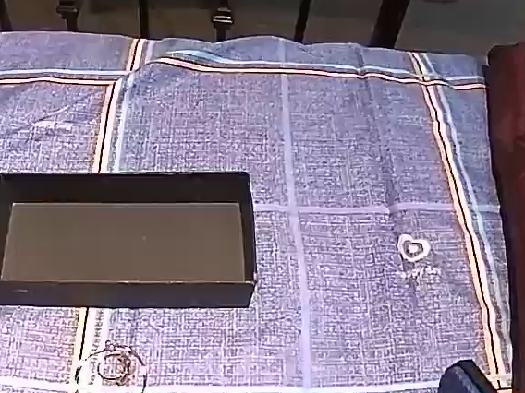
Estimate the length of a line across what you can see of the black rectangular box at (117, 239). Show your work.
True size: about 10.5 cm
Opposite edges: (117, 173), (117, 307)
Size in pixels = 307 - 173 = 134 px
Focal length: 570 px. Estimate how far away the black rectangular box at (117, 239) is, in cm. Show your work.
Depth = focal length * true size / size in pixels = 570 * 10.5 / 134 = 44.7 cm
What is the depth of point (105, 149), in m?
0.494
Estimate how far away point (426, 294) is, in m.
0.413
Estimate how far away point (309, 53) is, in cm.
56.1
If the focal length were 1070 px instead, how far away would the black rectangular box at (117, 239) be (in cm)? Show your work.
Depth = focal length * true size / size in pixels = 1070 * 10.5 / 134 = 83.8 cm
